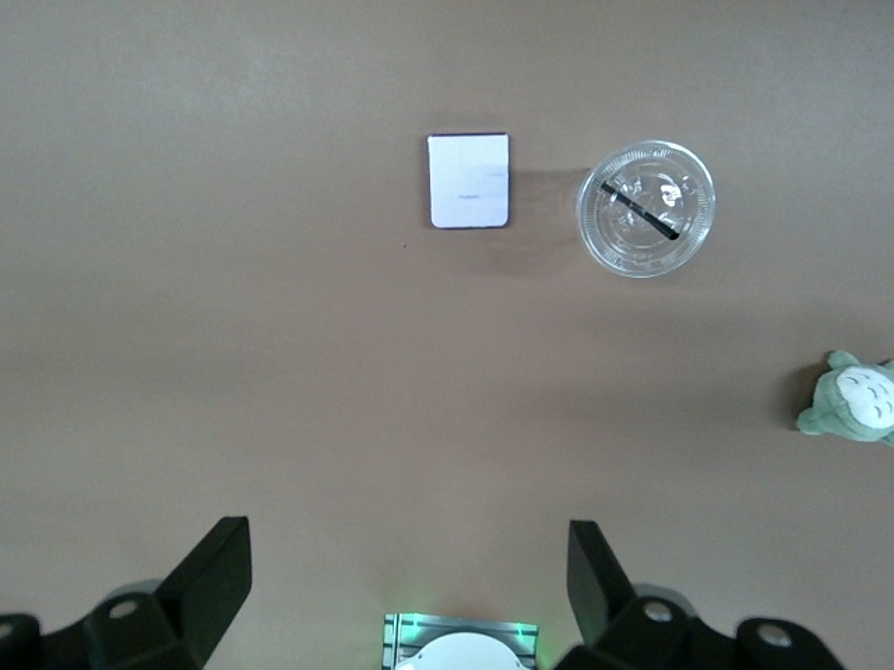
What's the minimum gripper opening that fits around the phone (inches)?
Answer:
3.0 inches
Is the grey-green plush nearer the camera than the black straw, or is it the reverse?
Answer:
the black straw
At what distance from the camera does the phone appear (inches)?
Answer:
20.2 inches
